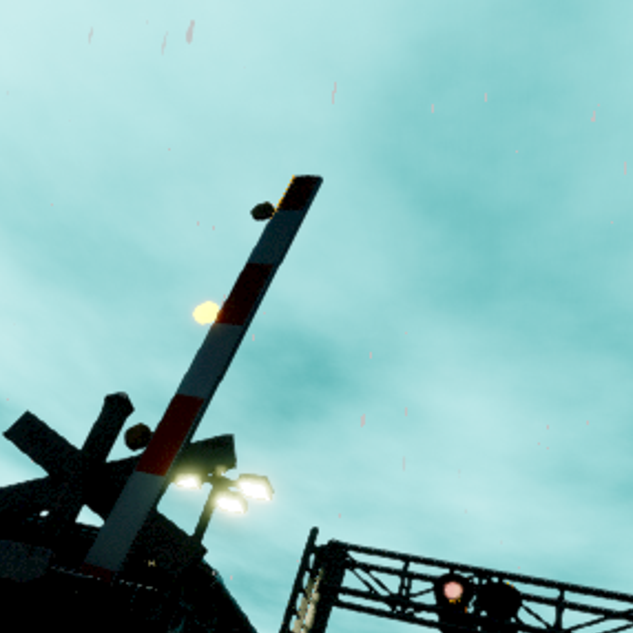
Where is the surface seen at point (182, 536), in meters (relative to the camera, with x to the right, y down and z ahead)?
(-0.81, 1.33, 4.02)

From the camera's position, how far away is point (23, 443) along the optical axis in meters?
4.79

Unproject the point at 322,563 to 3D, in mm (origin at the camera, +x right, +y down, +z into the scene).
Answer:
(87, 5115, 13962)

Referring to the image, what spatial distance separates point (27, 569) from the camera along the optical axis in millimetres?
3694

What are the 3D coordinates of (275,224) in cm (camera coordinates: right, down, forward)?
(-35, -66, 569)

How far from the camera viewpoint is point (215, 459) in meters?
4.34

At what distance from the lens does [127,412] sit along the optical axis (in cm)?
464

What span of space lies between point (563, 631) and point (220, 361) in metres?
10.1

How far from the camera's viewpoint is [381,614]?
44.0 ft

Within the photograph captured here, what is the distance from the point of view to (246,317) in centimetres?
502

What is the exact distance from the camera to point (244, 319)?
5.01 meters

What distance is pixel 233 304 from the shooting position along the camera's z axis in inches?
203

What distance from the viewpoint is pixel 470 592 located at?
12347 mm
